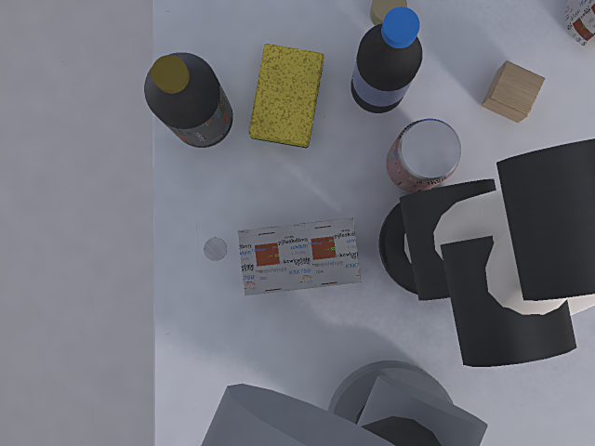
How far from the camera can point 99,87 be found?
5.172 ft

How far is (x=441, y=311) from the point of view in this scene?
2.893 ft

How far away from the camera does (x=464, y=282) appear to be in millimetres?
601

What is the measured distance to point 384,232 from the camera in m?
0.854

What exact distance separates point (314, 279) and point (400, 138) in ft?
0.529

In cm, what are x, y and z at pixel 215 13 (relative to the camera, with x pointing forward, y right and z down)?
(90.2, -9.0, -23.0)

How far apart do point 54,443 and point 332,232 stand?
970mm

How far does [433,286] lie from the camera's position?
0.698 metres

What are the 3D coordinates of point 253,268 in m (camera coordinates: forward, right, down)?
(0.811, -0.044, 0.046)

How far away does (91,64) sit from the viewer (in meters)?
1.579

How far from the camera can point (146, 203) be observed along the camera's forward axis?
1564 mm

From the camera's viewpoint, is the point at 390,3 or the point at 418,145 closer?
the point at 418,145

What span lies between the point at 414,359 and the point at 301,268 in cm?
17.3

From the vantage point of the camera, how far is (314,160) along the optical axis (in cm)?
89.2

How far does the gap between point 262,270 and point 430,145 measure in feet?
0.672

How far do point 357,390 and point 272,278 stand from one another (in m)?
0.151

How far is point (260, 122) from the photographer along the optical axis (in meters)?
0.865

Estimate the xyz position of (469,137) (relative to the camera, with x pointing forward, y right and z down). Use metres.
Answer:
(0.891, 0.188, -0.093)

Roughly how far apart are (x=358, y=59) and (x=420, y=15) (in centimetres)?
17.8
